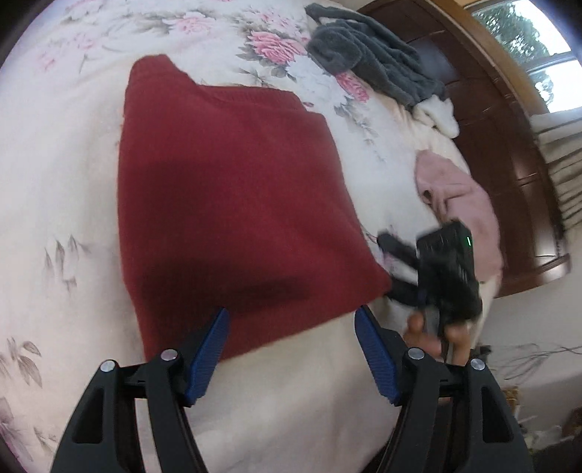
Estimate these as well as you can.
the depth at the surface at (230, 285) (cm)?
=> Approximately 16.2 cm.
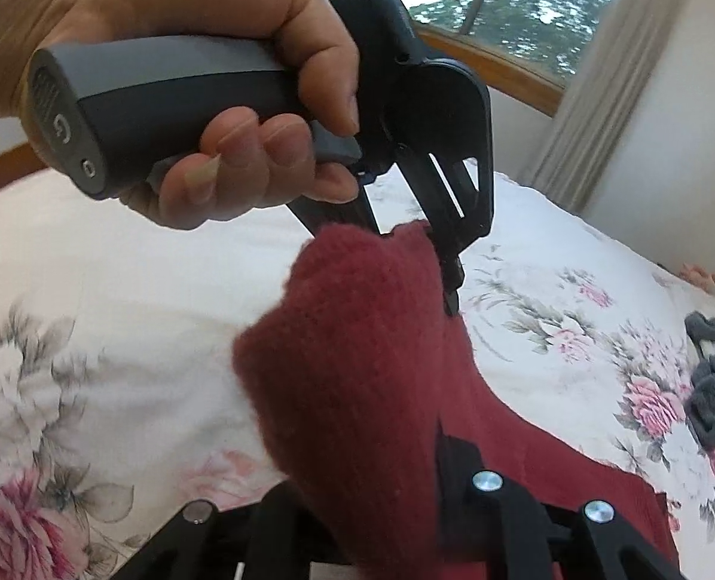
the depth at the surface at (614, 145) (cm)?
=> Approximately 123.6 cm.
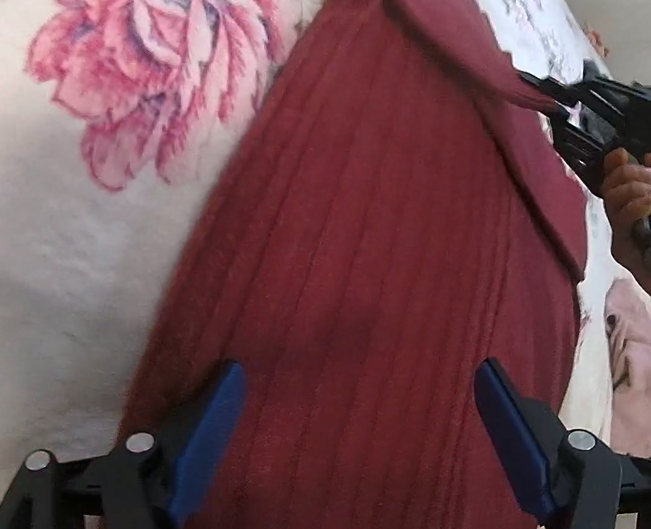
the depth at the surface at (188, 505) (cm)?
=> Approximately 6.8 cm.
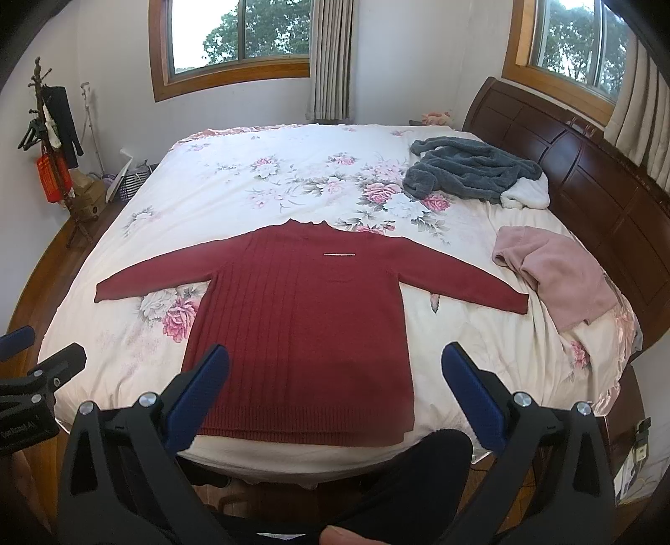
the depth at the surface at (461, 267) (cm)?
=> Approximately 67.2 cm.
